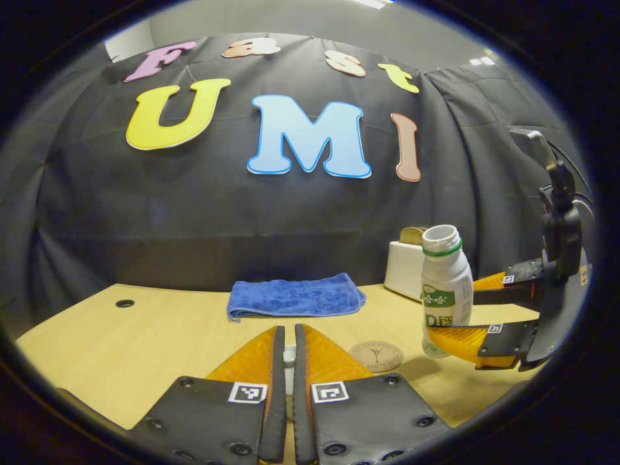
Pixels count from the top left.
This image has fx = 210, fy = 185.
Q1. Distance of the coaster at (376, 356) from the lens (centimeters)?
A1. 28.3

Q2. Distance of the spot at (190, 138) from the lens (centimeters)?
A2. 47.3

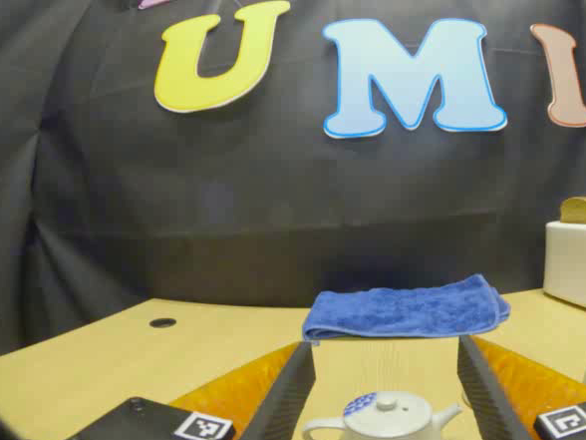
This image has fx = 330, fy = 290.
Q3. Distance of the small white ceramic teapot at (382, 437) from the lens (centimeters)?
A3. 15.2

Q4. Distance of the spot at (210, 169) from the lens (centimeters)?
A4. 68.5

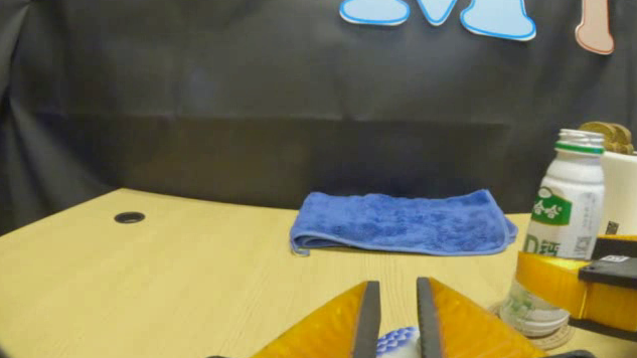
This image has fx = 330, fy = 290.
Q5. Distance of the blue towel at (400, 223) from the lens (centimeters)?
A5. 48.9

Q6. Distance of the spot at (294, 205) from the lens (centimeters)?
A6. 63.3

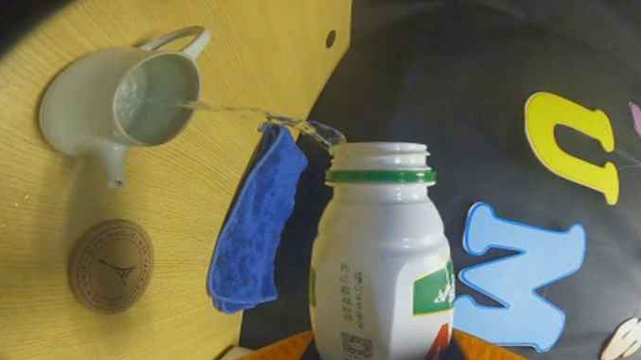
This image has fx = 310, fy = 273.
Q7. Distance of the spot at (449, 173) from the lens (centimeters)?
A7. 52.6

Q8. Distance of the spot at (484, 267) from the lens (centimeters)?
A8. 47.7

